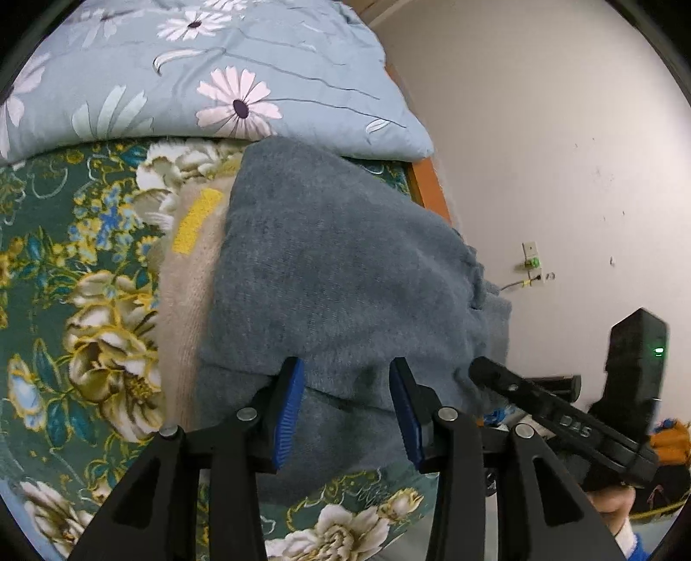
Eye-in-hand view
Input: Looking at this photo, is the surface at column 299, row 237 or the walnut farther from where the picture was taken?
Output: I can't answer that: there isn't a walnut in the photo.
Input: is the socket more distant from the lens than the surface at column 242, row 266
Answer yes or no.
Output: Yes
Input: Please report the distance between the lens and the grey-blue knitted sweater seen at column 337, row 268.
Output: 12.4 centimetres
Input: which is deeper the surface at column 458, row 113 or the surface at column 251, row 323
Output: The surface at column 458, row 113
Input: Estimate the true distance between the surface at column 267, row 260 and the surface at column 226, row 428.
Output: 6.8 centimetres
